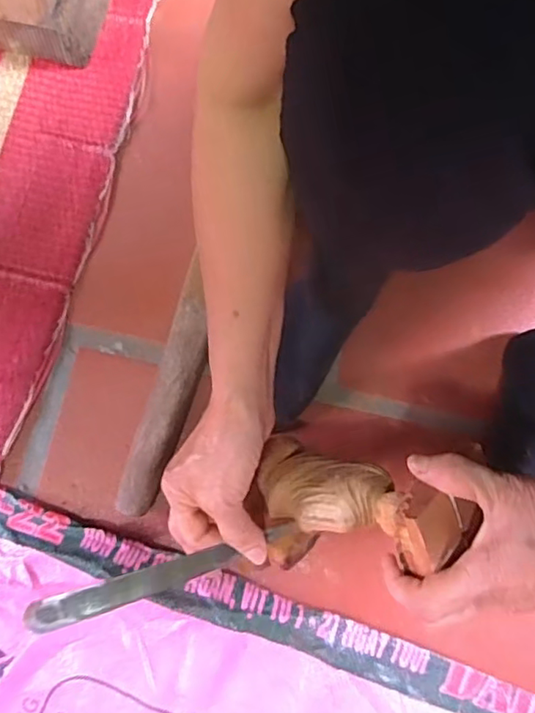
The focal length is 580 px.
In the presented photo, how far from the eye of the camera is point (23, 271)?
0.544m

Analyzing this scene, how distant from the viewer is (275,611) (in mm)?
515

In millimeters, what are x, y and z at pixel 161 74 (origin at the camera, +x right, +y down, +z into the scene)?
(-116, -307, 592)

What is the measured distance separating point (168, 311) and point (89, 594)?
254mm

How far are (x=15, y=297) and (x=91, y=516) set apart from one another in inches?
8.67

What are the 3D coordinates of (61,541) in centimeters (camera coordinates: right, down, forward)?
(-18.2, 15.9, 50.6)

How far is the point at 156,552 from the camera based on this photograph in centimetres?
51.9

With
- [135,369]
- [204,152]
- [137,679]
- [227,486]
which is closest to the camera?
[204,152]

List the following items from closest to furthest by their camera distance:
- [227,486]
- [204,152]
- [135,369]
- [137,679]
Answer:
[204,152], [227,486], [137,679], [135,369]

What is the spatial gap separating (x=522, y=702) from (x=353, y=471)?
266 mm

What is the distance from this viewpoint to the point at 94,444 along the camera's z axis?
21.43 inches

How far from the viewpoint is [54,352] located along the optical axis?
1.787ft

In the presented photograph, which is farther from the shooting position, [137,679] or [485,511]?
[137,679]

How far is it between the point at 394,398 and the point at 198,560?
0.250m

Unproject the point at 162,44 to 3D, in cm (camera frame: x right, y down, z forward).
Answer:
(-11.7, -34.5, 59.8)

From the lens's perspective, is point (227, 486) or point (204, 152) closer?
point (204, 152)

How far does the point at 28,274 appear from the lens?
544 mm

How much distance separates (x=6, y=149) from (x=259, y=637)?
1.736 feet

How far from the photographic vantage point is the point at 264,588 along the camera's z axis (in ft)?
1.717

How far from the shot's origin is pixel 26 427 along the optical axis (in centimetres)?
52.8

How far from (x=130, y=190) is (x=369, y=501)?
0.372m

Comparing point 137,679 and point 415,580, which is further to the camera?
point 137,679

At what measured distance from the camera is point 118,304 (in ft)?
1.803
